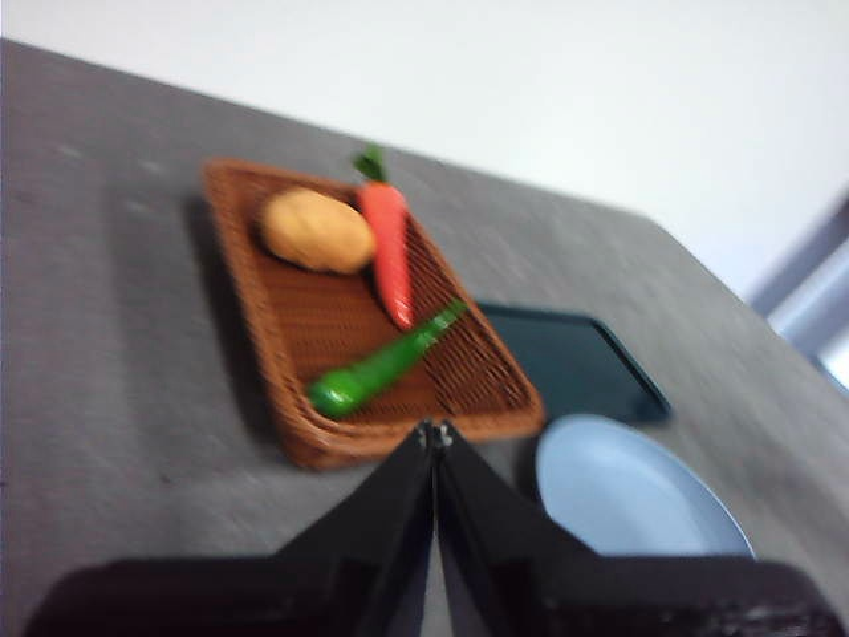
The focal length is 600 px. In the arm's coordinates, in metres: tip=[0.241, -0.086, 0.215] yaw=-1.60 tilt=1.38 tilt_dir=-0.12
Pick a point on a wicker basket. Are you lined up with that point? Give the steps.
Wicker basket: pixel (293, 400)
Going straight down, the gripper lands: below the picture
Gap right in the picture ≈ -0.019 m
Gap up in the picture ≈ 0.149 m
Picture right, in the arm's axes = (cos(yaw), sin(yaw)) = (cos(-1.60), sin(-1.60)) = (-0.029, -1.000)
Picture up, in the arm's axes = (-sin(yaw), cos(yaw)) = (1.000, -0.029)
Move = gap right × picture right + gap up × picture up = -0.019 × (-0.029, -1.000) + 0.149 × (1.000, -0.029) = (0.150, 0.015) m
New position = tip + move = (0.241, -0.086) + (0.150, 0.015) = (0.391, -0.071) m
Distance to move = √(0.150² + 0.015²) = 0.151 m
Lined up (within 0.02 m)? 0.151 ≥ 0.02, so no
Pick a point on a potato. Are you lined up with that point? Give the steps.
Potato: pixel (316, 230)
Going straight down, the gripper lands: below the picture
Gap right in the picture ≈ -0.042 m
Gap up in the picture ≈ 0.339 m
Picture right, in the arm's axes = (cos(yaw), sin(yaw)) = (cos(-1.60), sin(-1.60)) = (-0.029, -1.000)
Picture up, in the arm's axes = (-sin(yaw), cos(yaw)) = (1.000, -0.029)
Move = gap right × picture right + gap up × picture up = -0.042 × (-0.029, -1.000) + 0.339 × (1.000, -0.029) = (0.340, 0.032) m
New position = tip + move = (0.241, -0.086) + (0.340, 0.032) = (0.581, -0.054) m
Distance to move = √(0.340² + 0.032²) = 0.342 m
Lined up (within 0.02 m)? 0.342 ≥ 0.02, so no
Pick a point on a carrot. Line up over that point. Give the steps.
Carrot: pixel (388, 239)
Going straight down, the gripper lands: below the picture
Gap right in the picture ≈ 0.016 m
Gap up in the picture ≈ 0.373 m
Picture right, in the arm's axes = (cos(yaw), sin(yaw)) = (cos(-1.60), sin(-1.60)) = (-0.029, -1.000)
Picture up, in the arm's axes = (-sin(yaw), cos(yaw)) = (1.000, -0.029)
Move = gap right × picture right + gap up × picture up = 0.016 × (-0.029, -1.000) + 0.373 × (1.000, -0.029) = (0.373, -0.027) m
New position = tip + move = (0.241, -0.086) + (0.373, -0.027) = (0.614, -0.113) m
Distance to move = √(0.373² + (-0.027)²) = 0.374 m
Lined up to begin with (within 0.02 m)? 0.374 ≥ 0.02, so no
